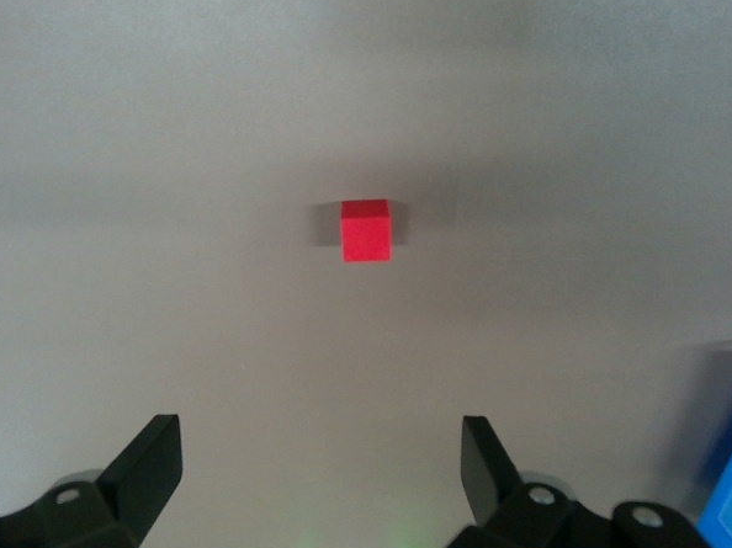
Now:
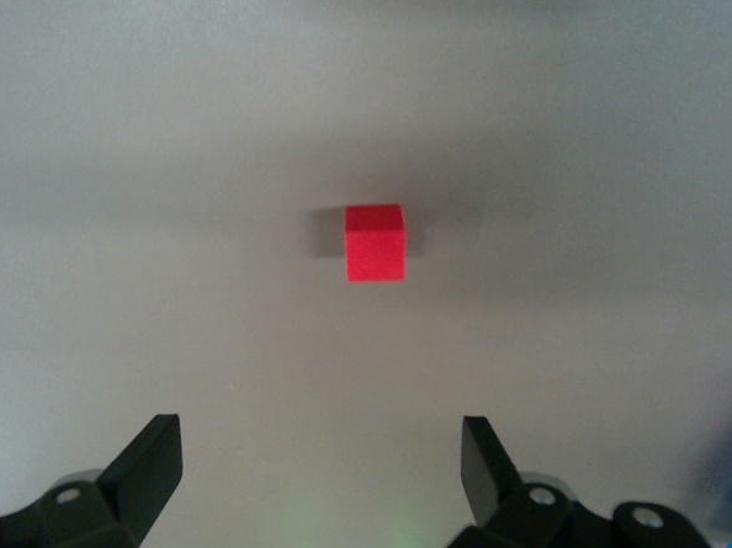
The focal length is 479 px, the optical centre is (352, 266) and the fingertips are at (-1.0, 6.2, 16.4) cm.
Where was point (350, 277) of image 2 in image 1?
[346, 258]
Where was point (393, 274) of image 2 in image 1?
[382, 255]
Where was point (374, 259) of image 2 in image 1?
[365, 242]
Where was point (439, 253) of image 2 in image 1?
[421, 241]
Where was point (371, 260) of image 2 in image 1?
[363, 243]
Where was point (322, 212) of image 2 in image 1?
[318, 206]
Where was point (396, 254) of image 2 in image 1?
[384, 238]
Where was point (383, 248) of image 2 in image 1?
[373, 232]
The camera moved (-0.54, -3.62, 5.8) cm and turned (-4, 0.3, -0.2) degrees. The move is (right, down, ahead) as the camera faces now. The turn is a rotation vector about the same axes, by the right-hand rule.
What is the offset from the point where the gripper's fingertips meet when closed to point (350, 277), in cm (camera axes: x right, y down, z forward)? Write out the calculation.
Match in image 1: (346, 258)
Lens distortion: small
With the camera's turn undone = (346, 258) rotated by (4, -0.3, 0.2) degrees = (344, 224)
Disparity in y = 224 - 277 = -53 px
Pixels from centre = 224 - 266 = -42 px
Depth = (focal length × move down - pixels from centre × move ahead) / disparity = (479 × (-3.62) - (-42) × 5.8) / (-53) = (-1733.98 - (-243.6)) / (-53) = -1490.38 / (-53) = 28.1 cm
Right of the camera = (x - centre x) × depth / focal length = (350 - 352) × 28.1 / 479 = -0.1 cm
Down from the camera = (y - centre y) × depth / focal length = (277 - 266) × 28.1 / 479 = 0.6 cm
From the fingertips = (right, down, depth) - fingertips = (-0.1, 0.6, 28.1) - (-1.0, 6.2, 16.4) = (0.9, -5.6, 11.7) cm
Between the fingers? no
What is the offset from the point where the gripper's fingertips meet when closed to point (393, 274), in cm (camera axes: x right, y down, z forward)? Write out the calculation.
Match in image 1: (382, 255)
Lens distortion: small
With the camera's turn undone = (382, 255) rotated by (4, -0.3, 0.2) degrees = (380, 222)
Disparity in y = 222 - 274 = -52 px
Pixels from centre = 222 - 266 = -44 px
Depth = (focal length × move down - pixels from centre × move ahead) / disparity = (479 × (-3.62) - (-44) × 5.8) / (-52) = (-1733.98 - (-255.2)) / (-52) = -1478.78 / (-52) = 28.4 cm
Right of the camera = (x - centre x) × depth / focal length = (393 - 352) × 28.4 / 479 = 2.4 cm
Down from the camera = (y - centre y) × depth / focal length = (274 - 266) × 28.4 / 479 = 0.5 cm
From the fingertips = (right, down, depth) - fingertips = (2.4, 0.5, 28.4) - (-1.0, 6.2, 16.4) = (3.4, -5.7, 12.0) cm
Between the fingers? no
